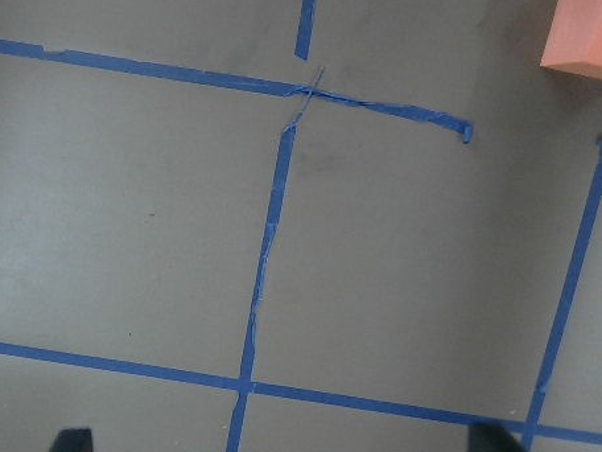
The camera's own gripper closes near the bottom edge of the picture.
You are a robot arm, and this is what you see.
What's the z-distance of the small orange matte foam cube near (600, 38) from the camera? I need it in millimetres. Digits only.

389

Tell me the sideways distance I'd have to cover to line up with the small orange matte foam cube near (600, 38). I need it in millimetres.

right by 221

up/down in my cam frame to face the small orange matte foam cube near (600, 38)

up

